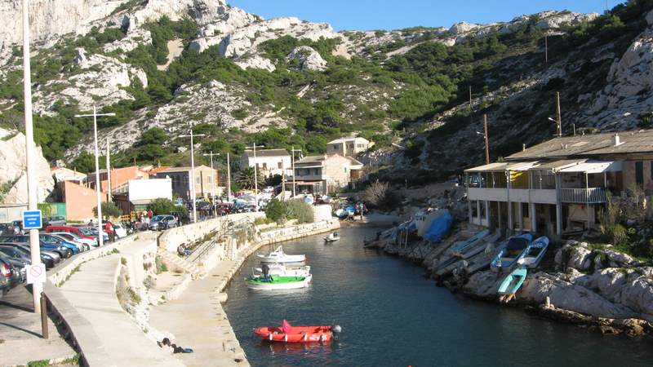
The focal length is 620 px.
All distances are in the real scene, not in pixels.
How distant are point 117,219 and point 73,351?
168ft

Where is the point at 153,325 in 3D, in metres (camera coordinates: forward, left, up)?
(23.45, 6.53, -5.39)

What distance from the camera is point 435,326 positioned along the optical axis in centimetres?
2806

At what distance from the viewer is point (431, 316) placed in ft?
97.5

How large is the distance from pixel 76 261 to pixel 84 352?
15.6 metres

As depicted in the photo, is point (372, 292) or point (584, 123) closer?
point (372, 292)

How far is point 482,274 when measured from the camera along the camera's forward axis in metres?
34.2

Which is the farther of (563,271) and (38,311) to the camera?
(563,271)

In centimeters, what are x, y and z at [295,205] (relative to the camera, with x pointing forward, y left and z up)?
(7556, 373, -263)

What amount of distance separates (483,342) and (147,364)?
1671cm

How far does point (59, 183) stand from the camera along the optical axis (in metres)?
68.0

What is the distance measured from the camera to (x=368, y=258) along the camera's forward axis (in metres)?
49.8

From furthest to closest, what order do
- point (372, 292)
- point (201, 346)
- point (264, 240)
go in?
point (264, 240)
point (372, 292)
point (201, 346)

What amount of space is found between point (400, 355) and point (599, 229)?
1348 centimetres

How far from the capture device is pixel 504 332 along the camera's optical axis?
26.3 meters

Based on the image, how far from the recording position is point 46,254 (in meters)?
29.8

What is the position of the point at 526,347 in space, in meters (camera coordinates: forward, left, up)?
(24.28, -7.84, -6.41)

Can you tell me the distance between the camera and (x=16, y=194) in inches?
2447

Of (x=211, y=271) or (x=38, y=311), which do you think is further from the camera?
(x=211, y=271)

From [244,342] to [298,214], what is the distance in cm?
4883

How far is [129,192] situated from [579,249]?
5190 centimetres

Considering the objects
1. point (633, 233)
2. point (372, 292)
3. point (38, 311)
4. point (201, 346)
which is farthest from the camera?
point (372, 292)

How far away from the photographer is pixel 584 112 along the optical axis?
66250 mm
